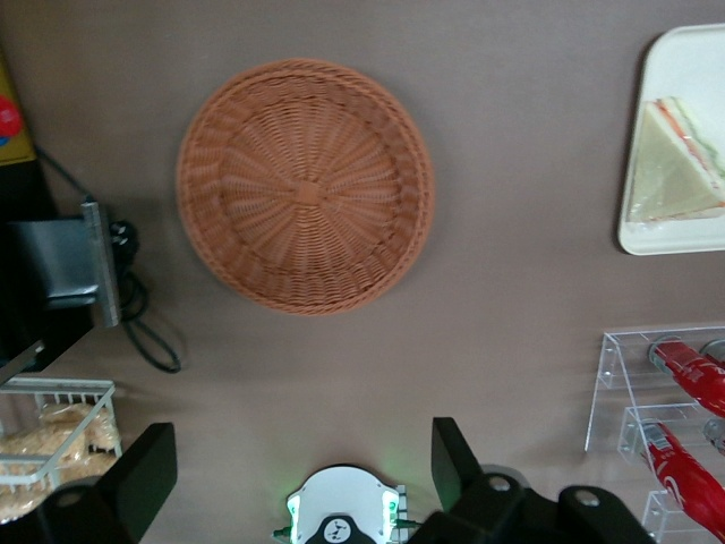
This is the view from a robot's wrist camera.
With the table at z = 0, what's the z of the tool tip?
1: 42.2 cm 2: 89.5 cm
1
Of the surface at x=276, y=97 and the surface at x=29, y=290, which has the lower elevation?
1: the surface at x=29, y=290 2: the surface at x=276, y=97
2
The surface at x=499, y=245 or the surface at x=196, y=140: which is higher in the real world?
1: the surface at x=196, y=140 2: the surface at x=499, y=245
1
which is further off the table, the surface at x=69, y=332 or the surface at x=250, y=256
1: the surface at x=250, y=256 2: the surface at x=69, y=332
2
